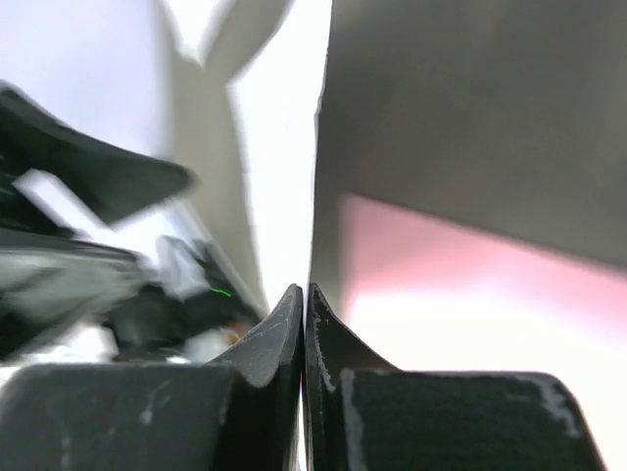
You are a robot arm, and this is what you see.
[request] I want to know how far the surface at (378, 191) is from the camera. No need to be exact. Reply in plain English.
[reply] The distance from the camera to the surface at (378, 191) is 24 cm.
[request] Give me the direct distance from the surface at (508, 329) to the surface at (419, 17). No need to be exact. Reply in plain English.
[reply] Taking depth into account, the surface at (508, 329) and the surface at (419, 17) are 16 cm apart.
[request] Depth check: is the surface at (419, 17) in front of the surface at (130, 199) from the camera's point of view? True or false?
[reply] true
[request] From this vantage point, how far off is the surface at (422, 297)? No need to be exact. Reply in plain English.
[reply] The estimated depth of the surface at (422, 297) from the camera is 23 cm.
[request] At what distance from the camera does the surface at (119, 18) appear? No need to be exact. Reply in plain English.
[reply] The surface at (119, 18) is at a depth of 51 cm.
